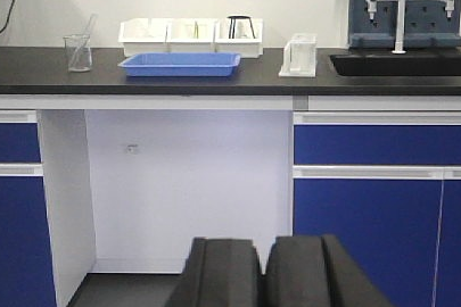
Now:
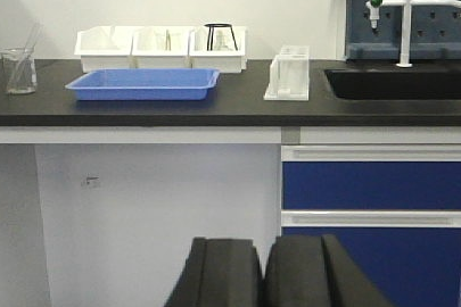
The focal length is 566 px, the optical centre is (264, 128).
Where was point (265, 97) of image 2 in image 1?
[280, 74]
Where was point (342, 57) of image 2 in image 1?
[345, 45]
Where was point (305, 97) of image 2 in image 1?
[313, 74]
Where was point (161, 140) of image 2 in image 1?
[196, 106]
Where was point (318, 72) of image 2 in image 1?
[324, 57]
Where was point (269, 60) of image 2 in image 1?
[282, 48]
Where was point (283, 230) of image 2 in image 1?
[294, 181]
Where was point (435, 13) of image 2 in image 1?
[426, 7]
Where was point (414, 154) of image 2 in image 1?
[400, 118]
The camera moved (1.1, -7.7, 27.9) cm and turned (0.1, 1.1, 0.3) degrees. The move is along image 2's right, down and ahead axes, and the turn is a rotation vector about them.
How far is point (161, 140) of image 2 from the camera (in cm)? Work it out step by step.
In image 1: (196, 106)
Lens distortion: small
With the camera's turn undone = (196, 106) rotated by (-0.1, -1.1, -0.3) degrees = (185, 107)
Disparity in y = 107 - 140 = -33 px
Pixels from centre = 107 - 128 = -21 px
Depth = (focal length * move down - pixels from centre * move ahead) / disparity = (566 * (-7.7) - (-21) * 27.9) / (-33) = (-4358.2 - (-585.9)) / (-33) = -3772.3 / (-33) = 114.3 cm
